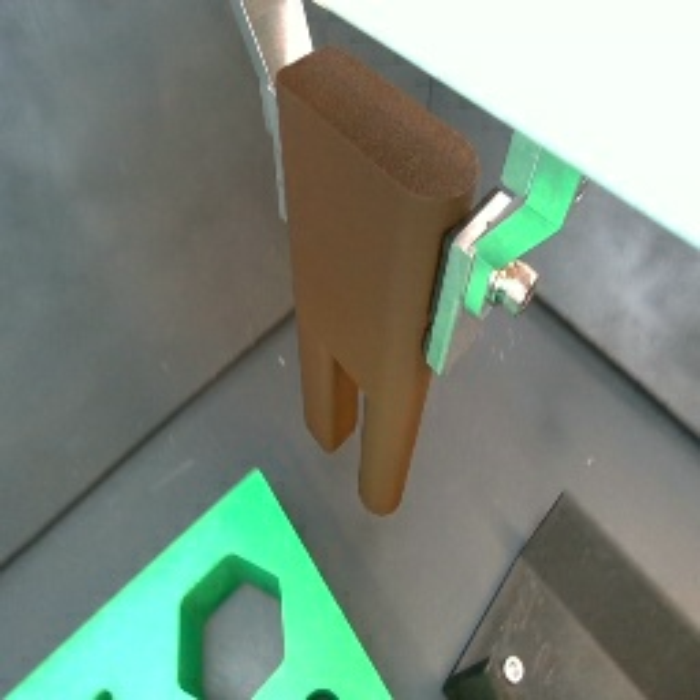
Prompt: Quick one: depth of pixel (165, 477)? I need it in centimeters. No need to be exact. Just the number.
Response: 28

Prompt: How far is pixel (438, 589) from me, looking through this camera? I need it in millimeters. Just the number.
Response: 260

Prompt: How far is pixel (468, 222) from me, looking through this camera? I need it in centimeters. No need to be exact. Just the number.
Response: 11

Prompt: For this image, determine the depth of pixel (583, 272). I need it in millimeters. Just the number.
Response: 337

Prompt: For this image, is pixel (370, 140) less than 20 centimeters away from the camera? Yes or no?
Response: Yes

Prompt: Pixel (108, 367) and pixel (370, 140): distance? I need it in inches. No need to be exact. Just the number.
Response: 9

